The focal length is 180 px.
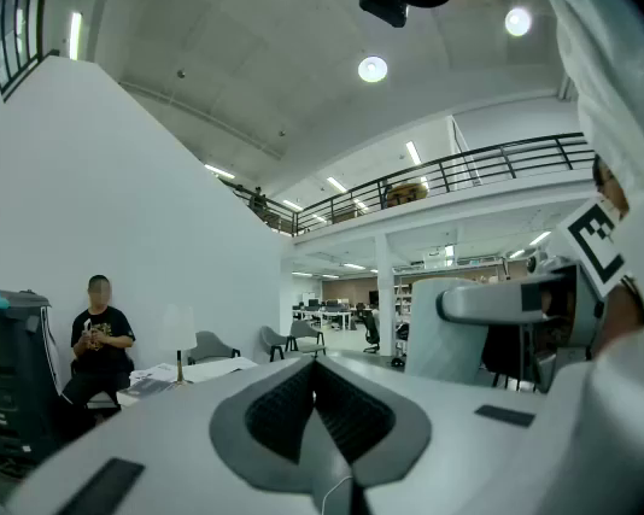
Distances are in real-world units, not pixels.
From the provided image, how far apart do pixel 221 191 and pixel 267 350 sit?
1.99 m

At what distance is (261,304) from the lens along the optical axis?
2.23 m

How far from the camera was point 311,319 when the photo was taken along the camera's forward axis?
683.9cm

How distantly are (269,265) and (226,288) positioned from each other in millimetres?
711

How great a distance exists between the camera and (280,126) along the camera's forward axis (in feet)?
15.70

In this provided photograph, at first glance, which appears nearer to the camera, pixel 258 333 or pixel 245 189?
pixel 258 333

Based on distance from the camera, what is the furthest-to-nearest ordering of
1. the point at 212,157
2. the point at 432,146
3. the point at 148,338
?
the point at 212,157 → the point at 432,146 → the point at 148,338

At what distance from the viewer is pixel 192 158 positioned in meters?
1.70

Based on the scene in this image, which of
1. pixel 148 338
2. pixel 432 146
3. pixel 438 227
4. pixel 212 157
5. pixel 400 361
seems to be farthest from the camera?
pixel 212 157

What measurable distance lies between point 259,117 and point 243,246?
4689 millimetres

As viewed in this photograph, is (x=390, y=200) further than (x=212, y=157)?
No

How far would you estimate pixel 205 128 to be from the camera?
434.4 centimetres

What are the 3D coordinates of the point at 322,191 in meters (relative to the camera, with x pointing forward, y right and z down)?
(6.987, 0.042, -2.629)

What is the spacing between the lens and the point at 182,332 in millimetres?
574

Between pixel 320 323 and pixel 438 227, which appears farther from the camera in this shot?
pixel 320 323

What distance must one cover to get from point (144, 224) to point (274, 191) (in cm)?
548.7

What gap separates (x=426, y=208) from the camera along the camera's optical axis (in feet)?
9.61

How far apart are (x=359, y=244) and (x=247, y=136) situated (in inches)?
193.16

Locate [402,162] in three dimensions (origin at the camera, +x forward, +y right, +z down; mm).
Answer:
(5407, 2662, -3123)

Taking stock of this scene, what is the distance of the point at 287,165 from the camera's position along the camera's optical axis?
226.58 inches

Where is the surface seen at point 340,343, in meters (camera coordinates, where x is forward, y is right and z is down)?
(4.679, 0.530, 2.330)

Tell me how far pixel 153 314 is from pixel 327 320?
6.08 metres

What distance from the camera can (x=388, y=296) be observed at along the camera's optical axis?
3237 millimetres
